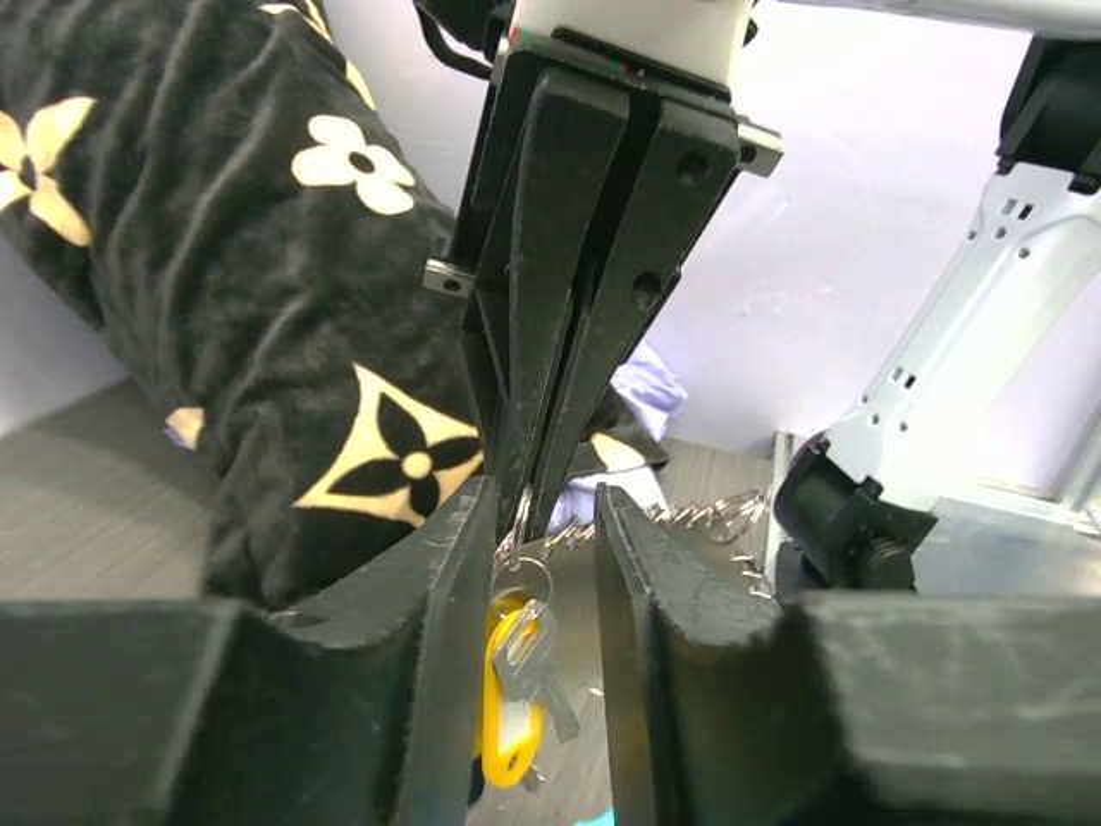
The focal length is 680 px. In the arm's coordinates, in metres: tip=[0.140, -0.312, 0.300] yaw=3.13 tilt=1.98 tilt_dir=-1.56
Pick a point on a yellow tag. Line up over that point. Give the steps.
Yellow tag: at (510, 723)
Spot straight below the gripper: (529, 655)
Gap right in the image ≈ -0.005 m
Gap up in the image ≈ -0.005 m
Image right, in the arm's axes = (cos(yaw), sin(yaw)) = (cos(3.13), sin(3.13)) = (-1.000, 0.012)
Image up, in the arm's axes = (-sin(yaw), cos(yaw)) = (-0.012, -1.000)
Move = gap right · image right + gap up · image up = -0.005 · (-1.000, 0.012) + (-0.005) · (-0.012, -1.000) = (0.005, 0.005) m
Target = tip + move = (0.140, -0.312) + (0.005, 0.005) = (0.145, -0.307) m
Distance to move = √(0.005² + 0.005²) = 0.007 m
Already lined up (within 0.02 m)? 0.007 < 0.02, so yes
